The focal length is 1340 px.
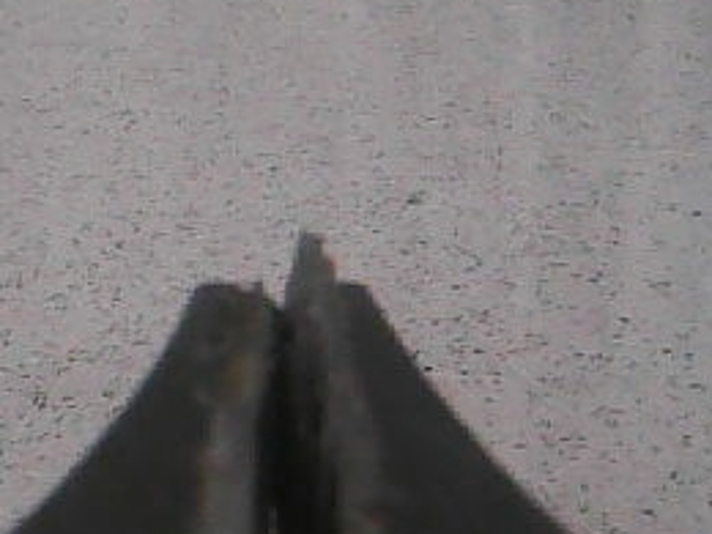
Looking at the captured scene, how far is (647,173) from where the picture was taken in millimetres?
499

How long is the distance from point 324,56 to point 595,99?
0.122m

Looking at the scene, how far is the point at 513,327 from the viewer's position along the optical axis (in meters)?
0.421

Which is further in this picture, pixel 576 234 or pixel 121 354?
pixel 576 234

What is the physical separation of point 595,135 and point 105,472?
45.7 centimetres

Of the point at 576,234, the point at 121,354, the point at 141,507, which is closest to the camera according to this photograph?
the point at 141,507

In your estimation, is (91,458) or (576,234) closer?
(91,458)

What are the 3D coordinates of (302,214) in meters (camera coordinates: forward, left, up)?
(0.478, 0.019, 0.018)

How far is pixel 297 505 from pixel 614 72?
1.617 ft

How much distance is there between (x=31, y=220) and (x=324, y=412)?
0.396 m

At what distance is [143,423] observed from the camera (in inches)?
3.71

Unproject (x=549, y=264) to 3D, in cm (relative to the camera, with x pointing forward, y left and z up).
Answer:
(44.9, -6.3, 0.1)

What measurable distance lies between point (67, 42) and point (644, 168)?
0.272m

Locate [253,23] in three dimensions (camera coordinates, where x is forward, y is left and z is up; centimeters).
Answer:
(62.8, 4.9, 11.5)

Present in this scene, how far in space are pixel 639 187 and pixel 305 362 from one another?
398mm

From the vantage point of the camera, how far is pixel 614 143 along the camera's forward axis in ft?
1.705

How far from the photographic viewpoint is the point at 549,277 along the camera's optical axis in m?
0.443

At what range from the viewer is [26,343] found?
417 mm

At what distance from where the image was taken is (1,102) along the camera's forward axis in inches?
21.98

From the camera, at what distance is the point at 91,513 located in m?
0.082

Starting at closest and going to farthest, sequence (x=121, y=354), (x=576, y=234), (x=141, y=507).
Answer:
(x=141, y=507) → (x=121, y=354) → (x=576, y=234)

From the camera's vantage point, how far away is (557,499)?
368mm
